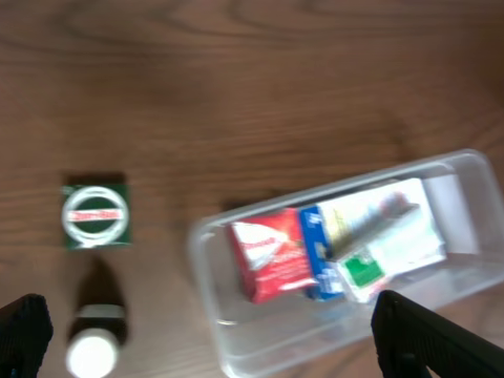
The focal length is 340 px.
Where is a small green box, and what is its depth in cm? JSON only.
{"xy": [97, 210], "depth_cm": 32.7}
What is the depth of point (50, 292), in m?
0.334
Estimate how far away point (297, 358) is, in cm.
27.9
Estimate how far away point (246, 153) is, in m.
0.398
